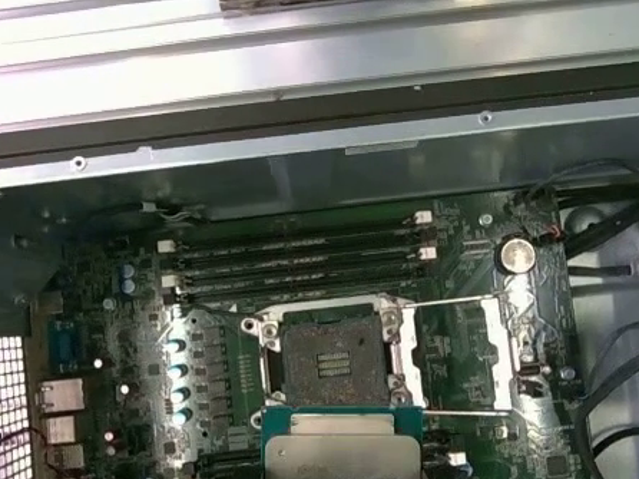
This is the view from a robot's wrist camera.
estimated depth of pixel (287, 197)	0.301 metres
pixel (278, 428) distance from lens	0.161 metres
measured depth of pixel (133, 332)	0.331 metres
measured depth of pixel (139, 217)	0.312 metres
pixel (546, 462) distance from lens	0.321 metres
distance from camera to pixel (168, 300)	0.314 metres
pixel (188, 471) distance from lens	0.302 metres
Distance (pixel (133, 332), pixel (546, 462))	0.252 metres
